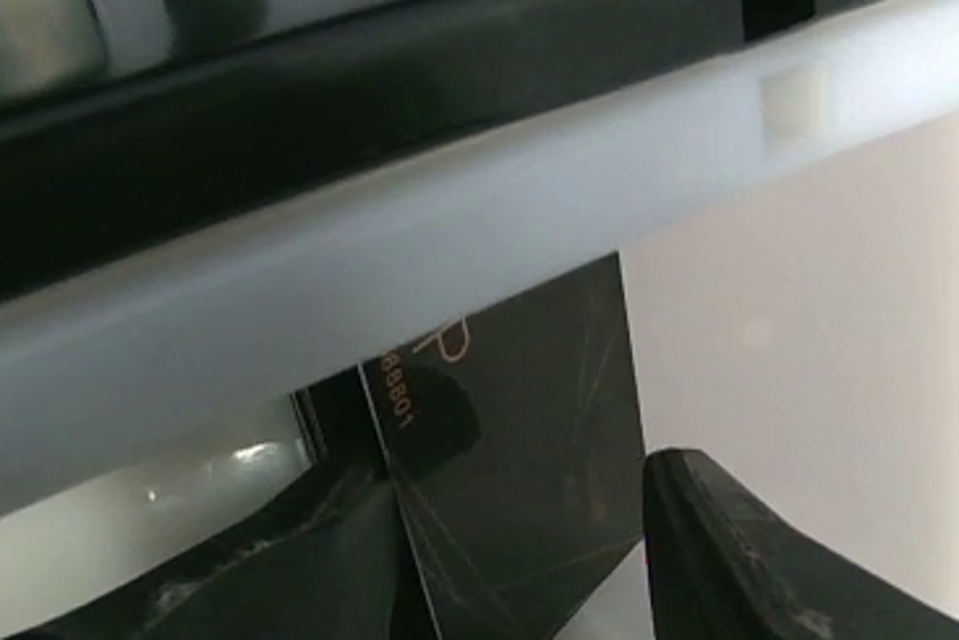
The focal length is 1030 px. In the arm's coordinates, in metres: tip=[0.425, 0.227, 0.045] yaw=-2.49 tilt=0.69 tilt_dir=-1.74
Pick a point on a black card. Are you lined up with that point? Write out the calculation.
Black card: pixel (521, 492)
Going straight down, the gripper lands at: (501, 436)
Offset right in the image ~ 0.004 m
Offset up in the image ~ -0.010 m
Image right, in the arm's axes = (cos(yaw), sin(yaw)) = (cos(-2.49), sin(-2.49)) = (-0.795, -0.606)
Image up, in the arm's axes = (-sin(yaw), cos(yaw)) = (0.606, -0.795)
Move = offset right * image right + offset up * image up = 0.004 * (-0.795, -0.606) + (-0.010) * (0.606, -0.795) = (-0.009, 0.006) m
Target = tip + move = (0.425, 0.227) + (-0.009, 0.006) = (0.416, 0.233) m
Distance to move = sqrt((-0.009)**2 + 0.006**2) = 0.011 m
Lined up (within 0.02 m)? 0.011 < 0.02, so yes
